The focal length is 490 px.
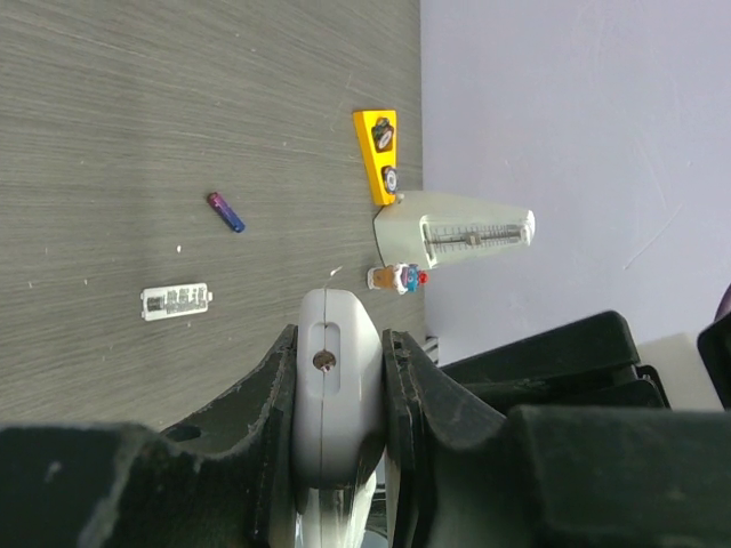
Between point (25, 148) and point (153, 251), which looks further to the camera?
point (153, 251)

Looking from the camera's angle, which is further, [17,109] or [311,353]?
[17,109]

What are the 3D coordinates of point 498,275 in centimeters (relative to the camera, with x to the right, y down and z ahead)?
(22.4, 0.3, 83.4)

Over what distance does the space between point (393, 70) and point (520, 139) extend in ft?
0.768

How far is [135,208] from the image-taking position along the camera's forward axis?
35.5 cm

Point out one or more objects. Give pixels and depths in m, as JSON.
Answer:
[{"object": "table", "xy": [47, 137], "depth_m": 0.300}, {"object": "battery cover", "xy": [176, 300], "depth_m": 0.386}, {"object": "yellow triangle", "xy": [379, 154], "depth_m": 0.660}, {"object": "toy figurine", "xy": [398, 277], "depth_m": 0.643}, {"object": "white wedge", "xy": [458, 233], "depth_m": 0.660}, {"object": "purple battery", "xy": [227, 210], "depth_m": 0.427}]

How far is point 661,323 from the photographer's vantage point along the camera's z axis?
728 millimetres

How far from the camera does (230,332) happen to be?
44.2 cm

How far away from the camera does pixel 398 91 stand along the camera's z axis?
739 millimetres

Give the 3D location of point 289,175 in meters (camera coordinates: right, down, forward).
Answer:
(-0.079, -0.103, 0.513)

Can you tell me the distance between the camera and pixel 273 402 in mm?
88

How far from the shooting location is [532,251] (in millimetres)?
803

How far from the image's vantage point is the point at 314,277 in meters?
0.560

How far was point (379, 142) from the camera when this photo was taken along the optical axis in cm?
65.7

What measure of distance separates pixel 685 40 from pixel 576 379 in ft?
2.304

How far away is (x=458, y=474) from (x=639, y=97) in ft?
2.674

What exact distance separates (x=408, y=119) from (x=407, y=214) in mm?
189
